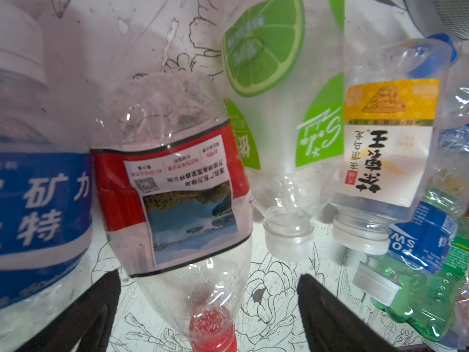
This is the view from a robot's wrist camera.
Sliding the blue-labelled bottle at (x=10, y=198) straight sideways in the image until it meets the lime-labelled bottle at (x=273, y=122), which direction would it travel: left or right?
Right
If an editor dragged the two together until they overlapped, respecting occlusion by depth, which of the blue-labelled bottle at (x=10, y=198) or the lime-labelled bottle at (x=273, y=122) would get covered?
The lime-labelled bottle
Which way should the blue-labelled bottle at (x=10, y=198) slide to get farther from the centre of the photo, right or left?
Left
